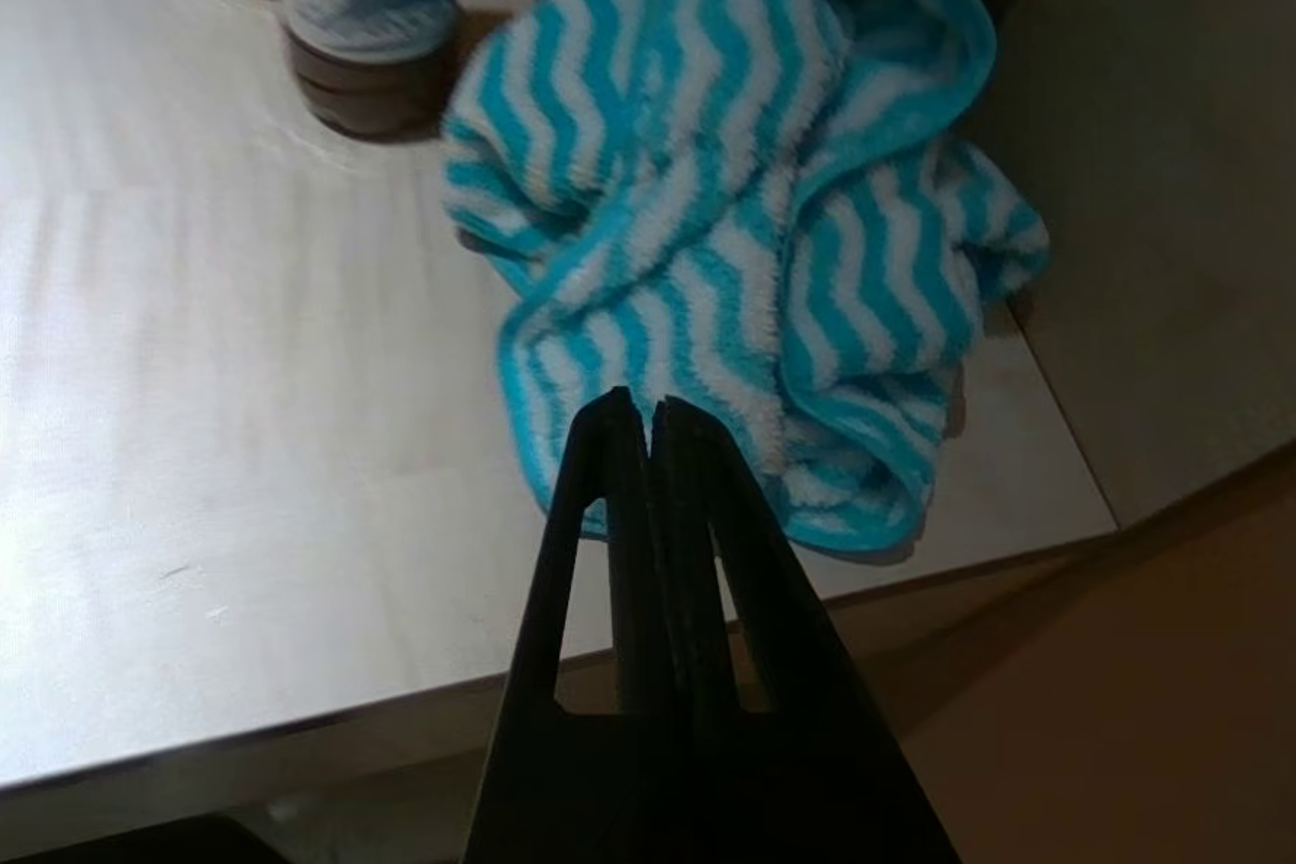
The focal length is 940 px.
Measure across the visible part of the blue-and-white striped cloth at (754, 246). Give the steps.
True span ~ 19.9 cm
Edges: (480, 246), (1046, 246)
Apparent span = 1046 - 480 = 566 px
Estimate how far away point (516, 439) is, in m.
0.306
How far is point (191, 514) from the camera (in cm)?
29.8
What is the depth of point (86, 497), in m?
0.296
